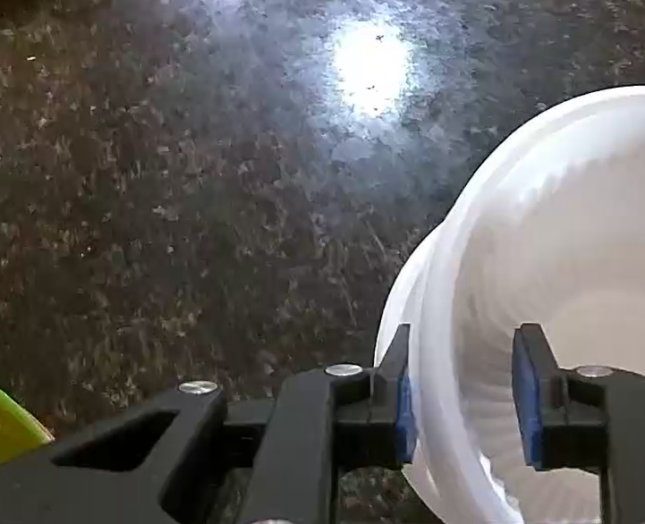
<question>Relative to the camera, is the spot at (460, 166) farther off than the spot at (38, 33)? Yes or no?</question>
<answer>no</answer>
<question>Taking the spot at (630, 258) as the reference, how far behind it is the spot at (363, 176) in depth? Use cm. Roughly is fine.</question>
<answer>About 12 centimeters further away.</answer>
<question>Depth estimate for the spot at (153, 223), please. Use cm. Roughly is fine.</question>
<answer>I'd estimate 28 centimeters.</answer>
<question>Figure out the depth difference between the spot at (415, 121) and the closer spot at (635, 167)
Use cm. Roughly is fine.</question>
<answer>Close to 15 centimeters.</answer>
